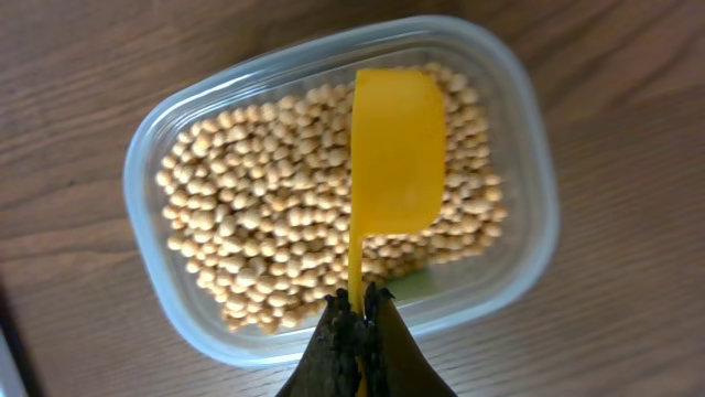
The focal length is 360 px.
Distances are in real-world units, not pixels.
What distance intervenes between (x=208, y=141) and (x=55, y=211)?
0.484ft

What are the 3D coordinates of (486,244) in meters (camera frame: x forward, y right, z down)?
(0.155, 0.060, 0.021)

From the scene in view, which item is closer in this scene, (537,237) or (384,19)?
(537,237)

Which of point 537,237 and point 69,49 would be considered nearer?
point 537,237

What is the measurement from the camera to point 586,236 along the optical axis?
8.04 inches

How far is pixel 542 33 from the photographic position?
0.635ft

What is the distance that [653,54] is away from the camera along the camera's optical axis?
19.2 cm

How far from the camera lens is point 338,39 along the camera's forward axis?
5.11 inches

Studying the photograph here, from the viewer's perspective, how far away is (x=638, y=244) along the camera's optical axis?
0.20 m

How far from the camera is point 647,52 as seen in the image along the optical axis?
19.2 centimetres

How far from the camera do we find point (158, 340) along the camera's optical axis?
22.5cm

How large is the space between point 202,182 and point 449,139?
106 millimetres

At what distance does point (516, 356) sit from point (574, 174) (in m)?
0.11

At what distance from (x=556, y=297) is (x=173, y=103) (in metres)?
0.22

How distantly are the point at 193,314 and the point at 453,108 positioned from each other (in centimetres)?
13.8

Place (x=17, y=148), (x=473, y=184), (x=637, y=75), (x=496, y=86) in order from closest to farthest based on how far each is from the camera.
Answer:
(x=496, y=86), (x=473, y=184), (x=637, y=75), (x=17, y=148)

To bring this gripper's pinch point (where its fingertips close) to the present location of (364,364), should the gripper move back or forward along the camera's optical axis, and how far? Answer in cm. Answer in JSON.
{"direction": "back", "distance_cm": 2.9}

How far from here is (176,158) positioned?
14.4 centimetres

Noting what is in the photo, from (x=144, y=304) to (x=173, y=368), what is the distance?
1.78 inches

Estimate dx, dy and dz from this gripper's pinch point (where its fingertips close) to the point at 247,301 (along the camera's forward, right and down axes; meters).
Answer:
(0.055, -0.043, 0.009)

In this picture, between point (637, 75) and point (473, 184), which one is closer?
point (473, 184)

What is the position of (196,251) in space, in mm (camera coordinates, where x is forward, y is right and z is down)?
(147, -63, 23)

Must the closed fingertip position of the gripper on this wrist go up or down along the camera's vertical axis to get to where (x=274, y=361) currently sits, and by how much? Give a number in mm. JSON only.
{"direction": "down", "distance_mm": 33}

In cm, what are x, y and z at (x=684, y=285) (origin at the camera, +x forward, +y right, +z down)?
(20.4, 19.3, 5.1)

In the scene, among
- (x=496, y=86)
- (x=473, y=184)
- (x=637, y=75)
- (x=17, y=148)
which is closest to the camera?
(x=496, y=86)

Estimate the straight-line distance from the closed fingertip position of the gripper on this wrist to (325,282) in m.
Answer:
0.06

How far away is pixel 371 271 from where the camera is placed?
0.532 feet
